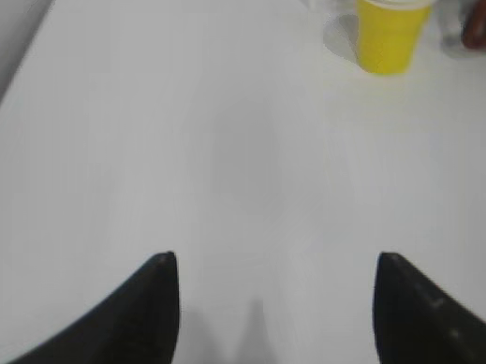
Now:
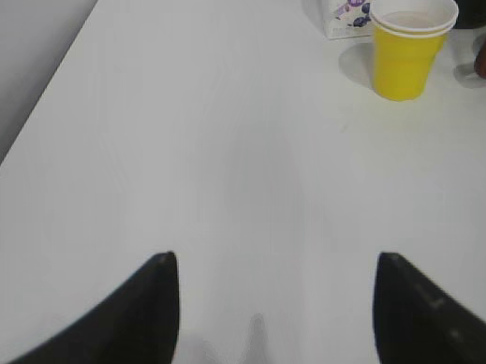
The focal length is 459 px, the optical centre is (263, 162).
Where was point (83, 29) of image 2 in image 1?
[54, 8]
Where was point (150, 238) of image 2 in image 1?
[133, 227]
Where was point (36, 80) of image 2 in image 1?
[7, 63]
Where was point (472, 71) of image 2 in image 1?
[458, 42]
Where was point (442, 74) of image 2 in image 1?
[428, 45]
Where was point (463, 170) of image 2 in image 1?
[451, 145]
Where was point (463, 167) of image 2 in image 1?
[450, 141]
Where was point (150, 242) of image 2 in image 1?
[133, 232]
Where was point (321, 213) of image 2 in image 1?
[308, 195]
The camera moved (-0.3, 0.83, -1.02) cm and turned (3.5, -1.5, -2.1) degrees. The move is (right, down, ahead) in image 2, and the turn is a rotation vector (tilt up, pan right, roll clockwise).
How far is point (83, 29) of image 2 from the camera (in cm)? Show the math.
Same point in image 1: (54, 8)
Lens distortion: small
With the camera's turn undone = (54, 8) rotated by (-3.5, 1.5, 2.1) degrees = (77, 33)
Parallax in x = 77 − 83 = -6 px, too small to triangulate
Depth by eye ≈ 55.2 cm
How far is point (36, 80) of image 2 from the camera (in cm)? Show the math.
Same point in image 1: (7, 63)
Lens distortion: small
With the camera's turn undone = (7, 63) rotated by (-3.5, 1.5, 2.1) degrees = (29, 84)
Parallax in x = 29 − 36 = -7 px, too small to triangulate
Depth by eye ≈ 51.7 cm
